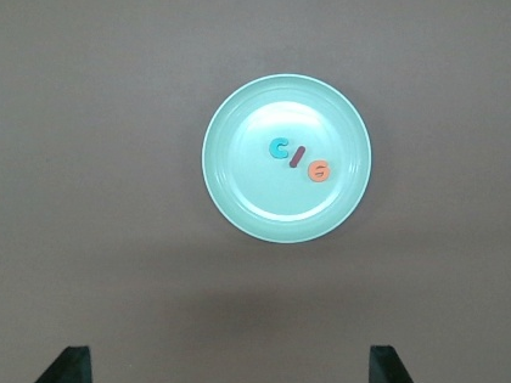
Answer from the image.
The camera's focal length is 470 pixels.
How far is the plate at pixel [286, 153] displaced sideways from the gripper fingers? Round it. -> Close to 4 centimeters to the right.
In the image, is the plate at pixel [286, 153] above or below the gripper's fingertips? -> The plate at pixel [286, 153] appears above the gripper's fingertips in the image.
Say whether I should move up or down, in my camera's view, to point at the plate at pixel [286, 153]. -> Go up.
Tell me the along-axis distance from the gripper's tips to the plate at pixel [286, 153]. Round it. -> 41 centimeters or so.
